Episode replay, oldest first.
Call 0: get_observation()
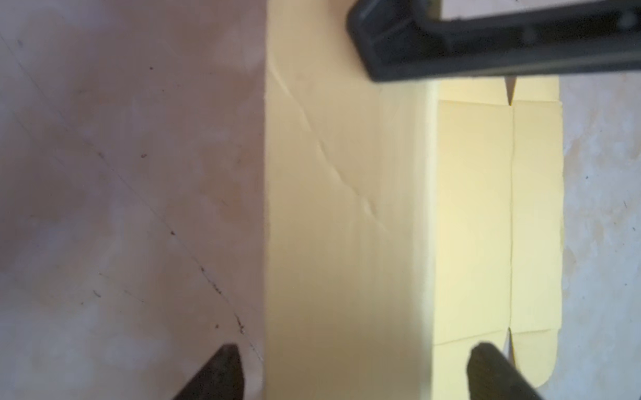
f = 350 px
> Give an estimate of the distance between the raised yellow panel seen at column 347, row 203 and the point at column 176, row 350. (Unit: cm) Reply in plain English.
The distance separating the raised yellow panel seen at column 347, row 203 and the point at column 176, row 350 is roughly 14.0 cm.
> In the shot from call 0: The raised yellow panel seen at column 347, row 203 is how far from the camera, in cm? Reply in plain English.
Measured from the camera, the raised yellow panel seen at column 347, row 203 is 7.2 cm away.
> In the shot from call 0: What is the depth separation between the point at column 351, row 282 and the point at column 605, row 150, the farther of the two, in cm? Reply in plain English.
The camera's distance to the point at column 605, row 150 is greater than its distance to the point at column 351, row 282 by 17.8 cm.
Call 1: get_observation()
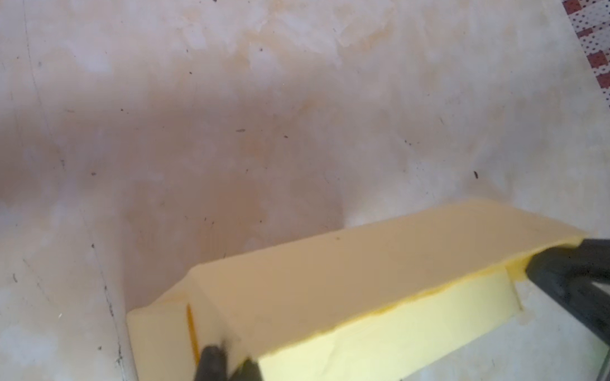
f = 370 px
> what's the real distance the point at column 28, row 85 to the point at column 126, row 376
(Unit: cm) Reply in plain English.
The estimated distance from the point at column 126, row 376 to the point at column 28, row 85 is 14.7 cm.
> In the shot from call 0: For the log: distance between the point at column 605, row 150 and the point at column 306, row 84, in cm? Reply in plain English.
In the real scene, the point at column 605, row 150 and the point at column 306, row 84 are separated by 29.2 cm, point to point.
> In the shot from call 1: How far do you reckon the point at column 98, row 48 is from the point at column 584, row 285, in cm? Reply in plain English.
The real-world distance between the point at column 98, row 48 and the point at column 584, row 285 is approximately 24.3 cm.
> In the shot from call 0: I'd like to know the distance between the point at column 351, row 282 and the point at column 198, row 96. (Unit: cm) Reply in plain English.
The Euclidean distance from the point at column 351, row 282 to the point at column 198, row 96 measures 13.0 cm.
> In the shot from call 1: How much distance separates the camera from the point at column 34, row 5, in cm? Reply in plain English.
The picture puts the point at column 34, row 5 at a depth of 16.8 cm.
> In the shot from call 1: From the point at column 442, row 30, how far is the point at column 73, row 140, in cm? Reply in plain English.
The direct distance between the point at column 442, row 30 and the point at column 73, row 140 works out to 33.7 cm.
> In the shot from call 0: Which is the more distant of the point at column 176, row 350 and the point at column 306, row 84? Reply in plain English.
For the point at column 176, row 350 versus the point at column 306, row 84, the deeper object is the point at column 176, row 350.
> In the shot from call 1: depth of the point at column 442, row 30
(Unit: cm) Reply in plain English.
The distance between the lens and the point at column 442, row 30 is 37.6 cm.
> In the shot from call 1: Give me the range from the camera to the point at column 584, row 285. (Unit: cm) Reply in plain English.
The picture puts the point at column 584, row 285 at a depth of 17.5 cm.
